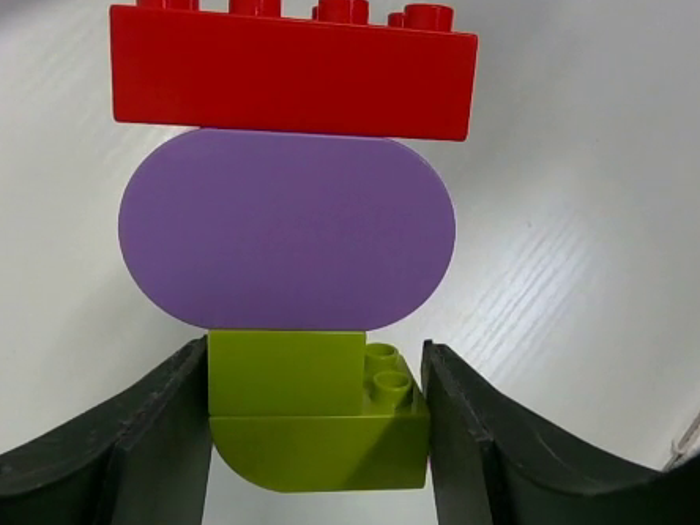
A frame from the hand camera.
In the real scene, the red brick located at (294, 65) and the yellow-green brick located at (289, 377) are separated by 6.0 cm, point to point.
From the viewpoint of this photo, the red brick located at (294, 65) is 10.7 cm away.
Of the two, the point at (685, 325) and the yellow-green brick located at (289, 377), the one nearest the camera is the yellow-green brick located at (289, 377).
